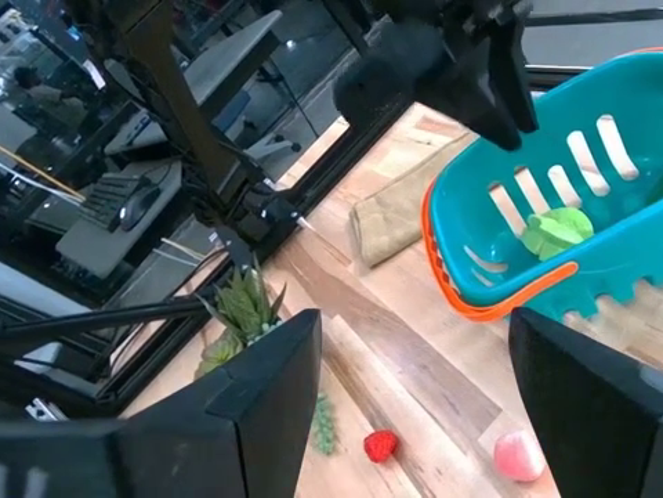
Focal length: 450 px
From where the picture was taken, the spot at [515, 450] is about 10.8 in away.
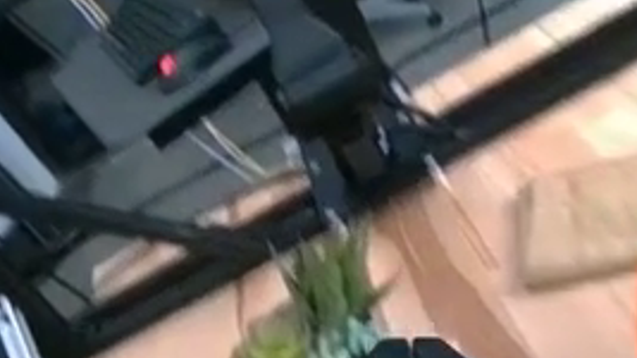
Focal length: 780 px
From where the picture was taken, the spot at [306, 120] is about 27.5 in away.
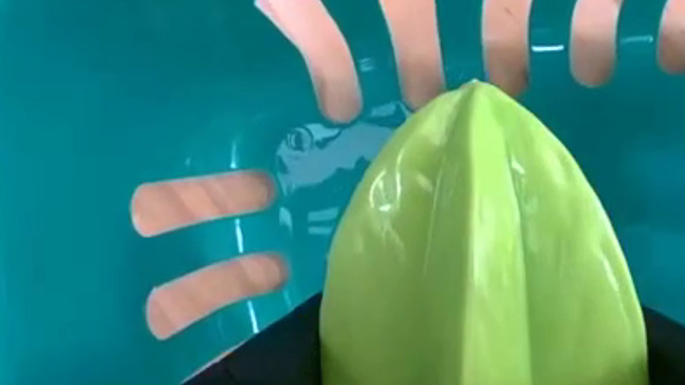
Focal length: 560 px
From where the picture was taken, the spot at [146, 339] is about 5.6 in away.
